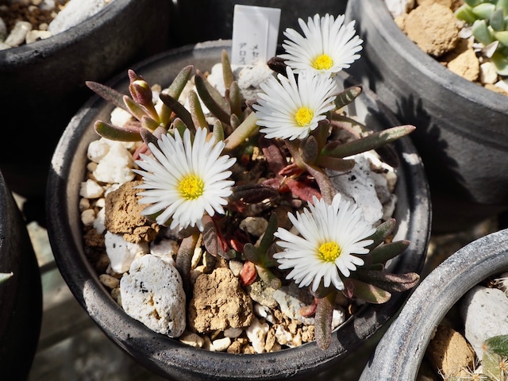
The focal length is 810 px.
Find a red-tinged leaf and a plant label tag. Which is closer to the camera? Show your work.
Red-tinged leaf: pixel (323, 323), depth: about 20.0 cm
Plant label tag: pixel (254, 34), depth: about 24.3 cm
Depths: 20.0 < 24.3
Answer: red-tinged leaf
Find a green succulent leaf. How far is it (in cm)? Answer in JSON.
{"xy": [367, 142], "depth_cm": 21.6}
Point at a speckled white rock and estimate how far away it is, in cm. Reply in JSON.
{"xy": [155, 295], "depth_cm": 20.7}
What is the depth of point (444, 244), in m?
0.313
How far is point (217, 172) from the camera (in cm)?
18.8
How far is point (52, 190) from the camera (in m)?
0.224
